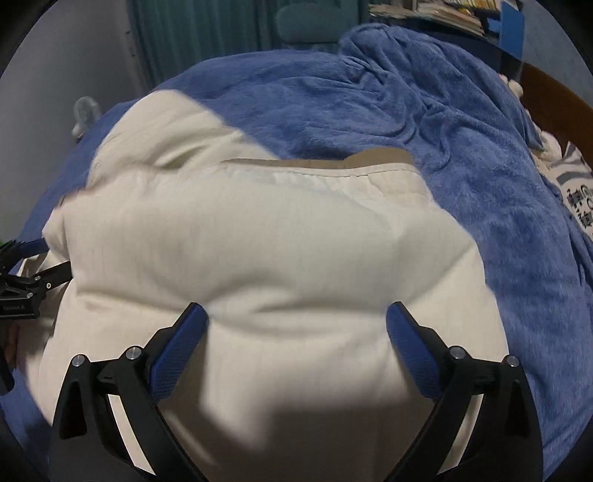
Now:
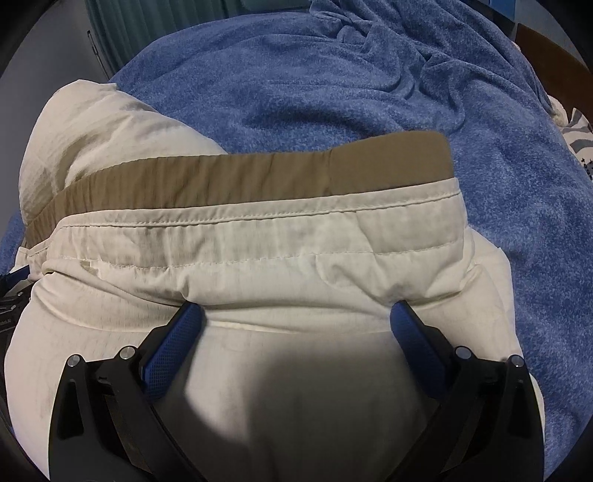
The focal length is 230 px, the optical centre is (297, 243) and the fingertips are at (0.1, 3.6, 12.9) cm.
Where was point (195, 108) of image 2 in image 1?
[249, 134]
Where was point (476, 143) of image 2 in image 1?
[452, 177]
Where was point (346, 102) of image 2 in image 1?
[361, 146]
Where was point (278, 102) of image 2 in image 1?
[316, 142]
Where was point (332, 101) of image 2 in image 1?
[351, 145]
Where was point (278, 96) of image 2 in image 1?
[316, 137]
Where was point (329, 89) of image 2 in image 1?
[350, 135]
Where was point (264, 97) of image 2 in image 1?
[306, 136]
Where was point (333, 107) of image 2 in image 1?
[352, 150]
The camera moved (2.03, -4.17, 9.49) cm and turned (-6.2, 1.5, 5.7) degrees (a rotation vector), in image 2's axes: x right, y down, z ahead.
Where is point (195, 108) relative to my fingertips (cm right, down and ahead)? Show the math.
Same point in image 1: (249, 134)
Lens distortion: too large to triangulate
Depth: about 23.0 cm
Right of the camera: about -12.8 cm
Down from the camera: about -17.0 cm
From the fingertips = (right, down, depth) - fingertips = (-12.8, -17.0, 23.0) - (0.1, 3.6, 12.9) = (-12.9, -20.6, 10.1) cm
Between the fingers? no
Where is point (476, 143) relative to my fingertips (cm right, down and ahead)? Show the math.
Same point in image 1: (452, 177)
Lens distortion: too large to triangulate
Depth: about 16.6 cm
Right of the camera: about 18.7 cm
Down from the camera: about -10.5 cm
From the fingertips = (right, down, depth) - fingertips = (18.7, -10.5, 16.6) - (0.1, 3.6, 12.9) = (18.6, -14.1, 3.7) cm
Between the fingers? no
